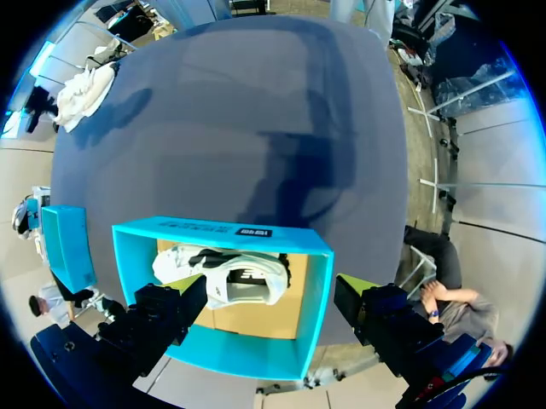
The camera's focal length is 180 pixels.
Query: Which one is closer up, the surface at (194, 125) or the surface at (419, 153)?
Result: surface at (194, 125)
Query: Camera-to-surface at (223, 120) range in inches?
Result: 13.7
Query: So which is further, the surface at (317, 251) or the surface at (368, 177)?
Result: surface at (368, 177)
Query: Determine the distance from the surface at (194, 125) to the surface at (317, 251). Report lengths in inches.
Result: 14.2
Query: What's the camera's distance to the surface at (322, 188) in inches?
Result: 13.8
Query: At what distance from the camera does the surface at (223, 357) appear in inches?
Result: 11.3
